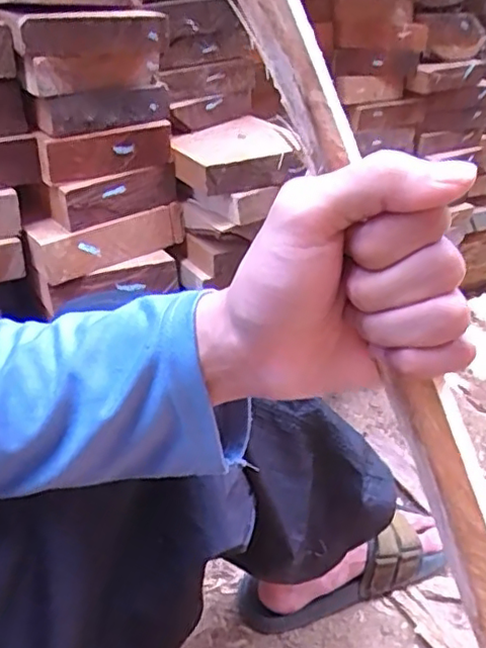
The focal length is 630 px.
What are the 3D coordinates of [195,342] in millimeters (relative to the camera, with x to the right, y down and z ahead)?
(-21, 8, 275)

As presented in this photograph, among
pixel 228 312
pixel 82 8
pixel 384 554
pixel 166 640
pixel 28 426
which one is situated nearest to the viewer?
pixel 228 312

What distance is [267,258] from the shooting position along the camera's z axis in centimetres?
23.2

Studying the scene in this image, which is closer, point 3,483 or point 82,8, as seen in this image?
point 3,483

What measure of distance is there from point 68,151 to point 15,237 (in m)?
0.094

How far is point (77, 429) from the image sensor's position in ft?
1.013

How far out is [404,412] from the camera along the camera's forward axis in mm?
270

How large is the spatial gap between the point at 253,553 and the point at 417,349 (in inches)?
15.38

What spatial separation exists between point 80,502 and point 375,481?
0.319m

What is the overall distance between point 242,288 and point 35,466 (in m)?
0.157

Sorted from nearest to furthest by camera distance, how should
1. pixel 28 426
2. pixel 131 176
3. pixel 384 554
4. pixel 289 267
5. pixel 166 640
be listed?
pixel 289 267 < pixel 28 426 < pixel 166 640 < pixel 131 176 < pixel 384 554

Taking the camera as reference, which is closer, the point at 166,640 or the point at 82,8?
the point at 166,640

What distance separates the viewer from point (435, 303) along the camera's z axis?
229mm

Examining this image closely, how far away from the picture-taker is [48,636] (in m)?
0.379

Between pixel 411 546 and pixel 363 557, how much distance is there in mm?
63

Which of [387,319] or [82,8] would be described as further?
[82,8]

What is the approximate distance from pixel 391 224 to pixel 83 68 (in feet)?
1.307

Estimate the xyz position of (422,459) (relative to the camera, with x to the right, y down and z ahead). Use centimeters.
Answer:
(7.8, 5.9, 27.7)

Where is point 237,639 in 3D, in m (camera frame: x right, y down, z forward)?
(-0.006, 0.352, 0.717)

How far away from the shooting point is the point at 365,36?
2.530ft

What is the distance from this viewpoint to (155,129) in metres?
0.580

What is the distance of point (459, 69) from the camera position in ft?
2.743

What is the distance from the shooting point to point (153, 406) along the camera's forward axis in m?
0.295
